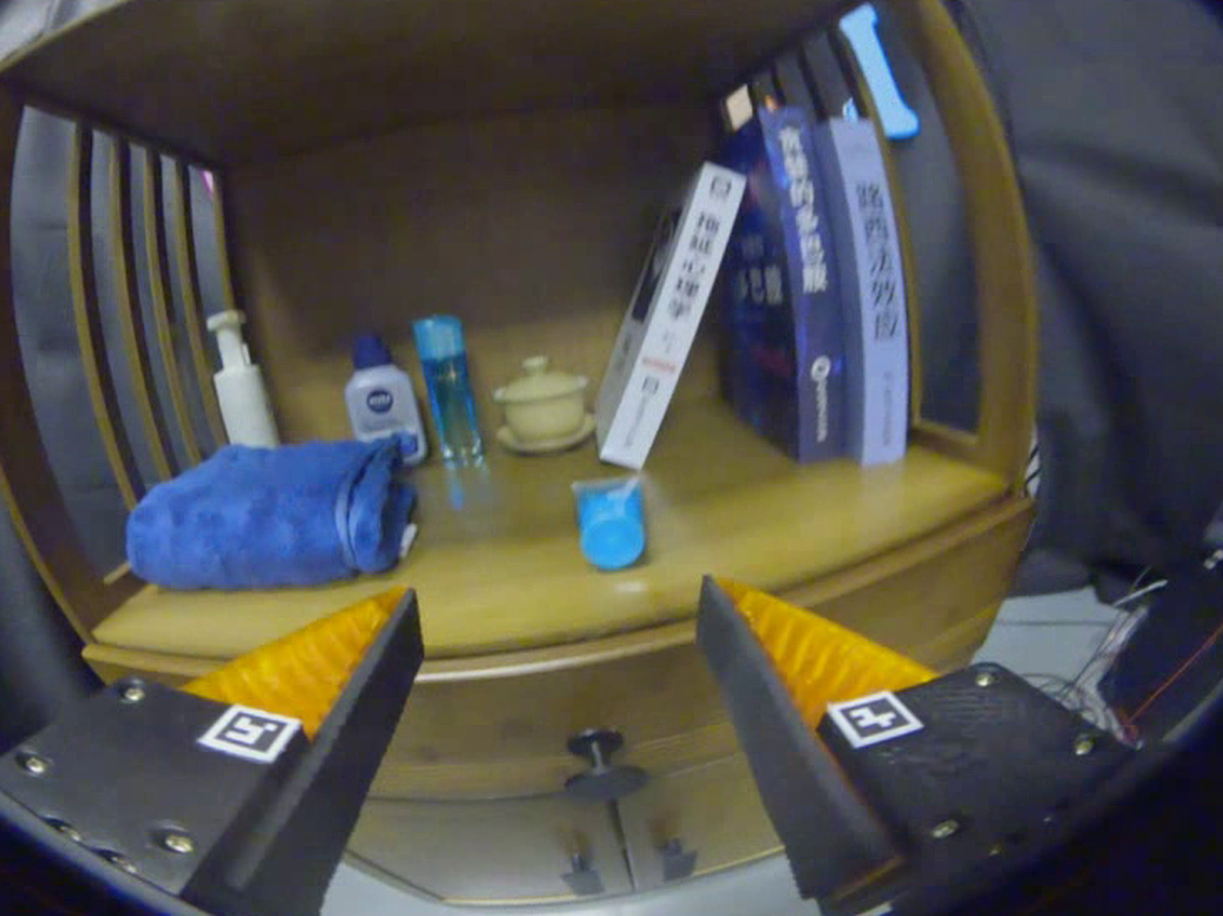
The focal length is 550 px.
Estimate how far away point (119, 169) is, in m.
0.28
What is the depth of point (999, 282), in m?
0.23
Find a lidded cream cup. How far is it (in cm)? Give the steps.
Location: (543, 404)
Edge pixels: (497, 408), (588, 401)
Span in the image = √((588 - 497)² + (408 - 401)²) = 91 px
Physical span ≈ 7.4 cm
Depth = focal length × physical span / span in the image = 550 × 7.4 / 91 = 44.7 cm
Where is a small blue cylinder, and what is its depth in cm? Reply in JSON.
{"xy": [614, 521], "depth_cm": 25.0}
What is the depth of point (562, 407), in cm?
43.9
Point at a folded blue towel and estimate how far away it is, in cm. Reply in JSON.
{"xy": [263, 514], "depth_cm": 25.3}
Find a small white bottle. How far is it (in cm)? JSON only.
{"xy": [382, 397], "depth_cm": 45.7}
